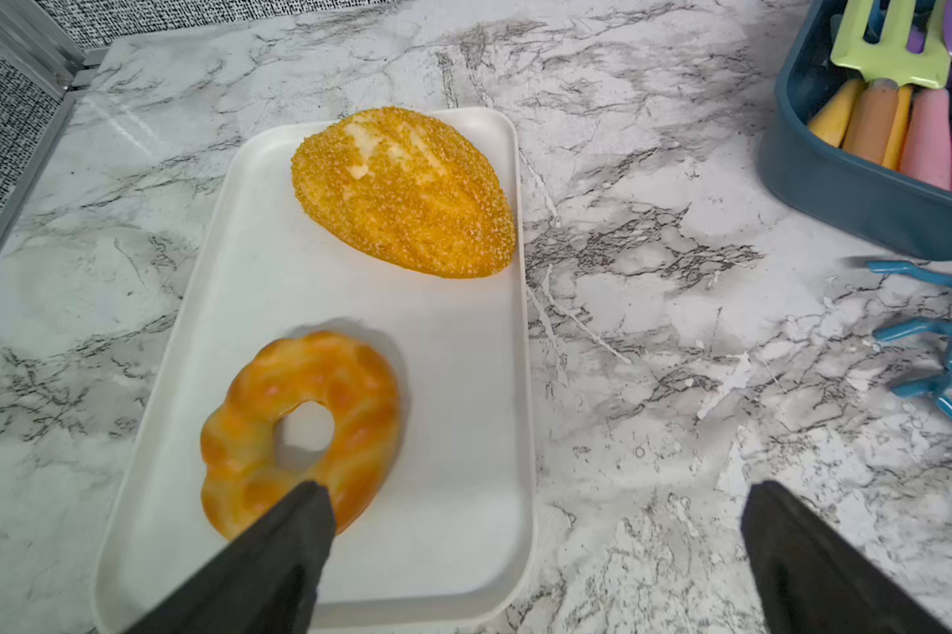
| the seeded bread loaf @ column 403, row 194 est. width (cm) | 8.9 |
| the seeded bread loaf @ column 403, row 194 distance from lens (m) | 0.257 |
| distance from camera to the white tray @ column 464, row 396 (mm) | 250 |
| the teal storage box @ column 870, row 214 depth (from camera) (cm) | 25.7 |
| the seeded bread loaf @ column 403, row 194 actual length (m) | 0.155 |
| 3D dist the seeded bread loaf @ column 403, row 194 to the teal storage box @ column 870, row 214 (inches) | 10.8 |
